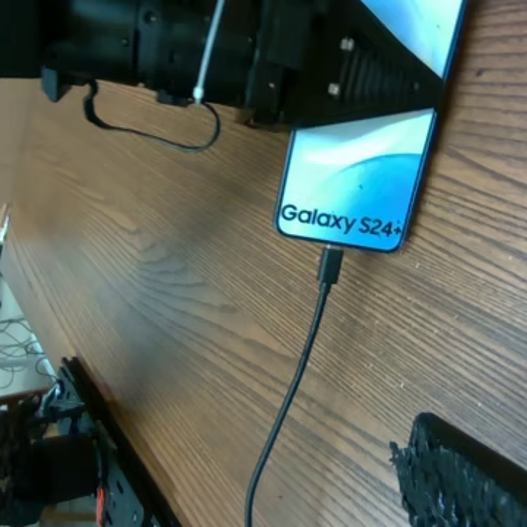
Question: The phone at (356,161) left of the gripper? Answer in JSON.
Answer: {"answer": false}

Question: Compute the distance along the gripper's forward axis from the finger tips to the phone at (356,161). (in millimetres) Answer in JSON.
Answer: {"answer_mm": 202}

